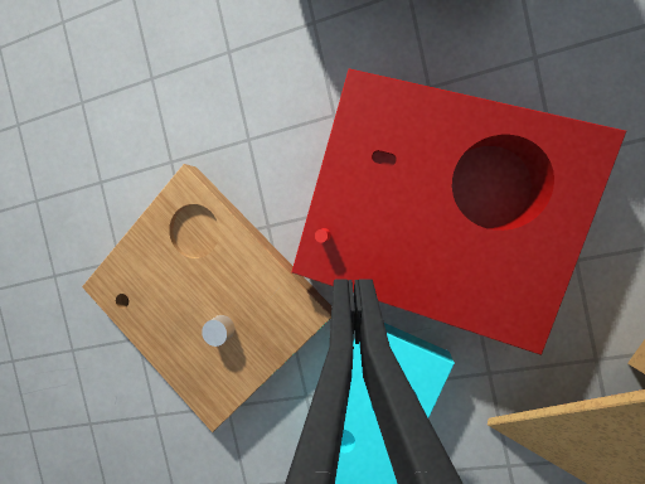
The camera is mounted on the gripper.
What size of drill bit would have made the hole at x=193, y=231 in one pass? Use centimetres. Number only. 3.0
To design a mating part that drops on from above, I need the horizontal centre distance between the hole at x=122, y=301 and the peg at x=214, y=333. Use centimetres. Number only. 6.3
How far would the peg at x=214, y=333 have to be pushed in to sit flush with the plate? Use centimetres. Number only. 0.9
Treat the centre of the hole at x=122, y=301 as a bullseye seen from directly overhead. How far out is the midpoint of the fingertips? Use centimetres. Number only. 13.8
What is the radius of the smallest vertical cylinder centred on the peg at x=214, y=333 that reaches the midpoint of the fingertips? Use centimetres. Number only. 8.1
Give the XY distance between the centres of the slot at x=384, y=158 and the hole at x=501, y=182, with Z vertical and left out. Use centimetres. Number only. 5.1
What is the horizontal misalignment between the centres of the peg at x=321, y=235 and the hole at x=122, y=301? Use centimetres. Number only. 12.7
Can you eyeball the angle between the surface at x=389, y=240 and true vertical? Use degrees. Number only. 90
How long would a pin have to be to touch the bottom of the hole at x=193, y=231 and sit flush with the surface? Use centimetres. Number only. 0.4
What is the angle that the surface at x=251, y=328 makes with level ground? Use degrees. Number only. 0
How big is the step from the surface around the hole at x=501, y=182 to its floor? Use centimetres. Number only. 2.5
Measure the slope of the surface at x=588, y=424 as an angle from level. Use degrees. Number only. 50
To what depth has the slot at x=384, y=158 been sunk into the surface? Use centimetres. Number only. 0.3
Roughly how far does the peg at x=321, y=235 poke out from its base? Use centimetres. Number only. 0.9
